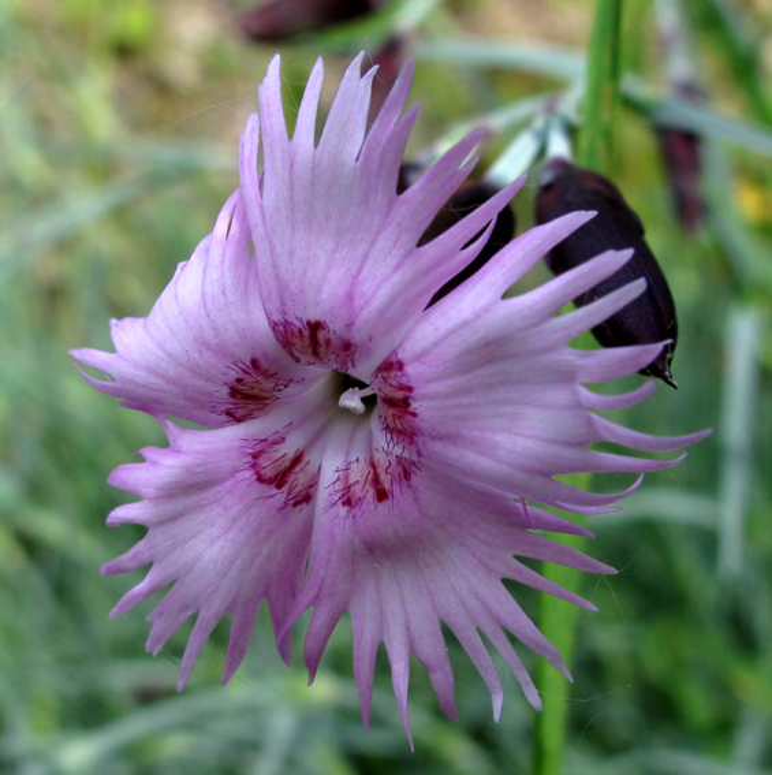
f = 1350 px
**Question:** closer to camera: the blade of grass at 738,435 or the thin green stalk at 563,640?
**Answer:** the thin green stalk

**Question:** What is the real-world size of the dark seed pod at 601,238 at its longest? Use millimetres.
**Answer:** About 13 mm.

**Question:** How far is the thin green stalk at 563,640 to the dark seed pod at 601,238? Use millimetres.
**Answer:** Somewhere around 21 mm.

**Question:** please estimate depth for the dark seed pod at 601,238
Use millimetres.
**Answer:** That's 66 mm.

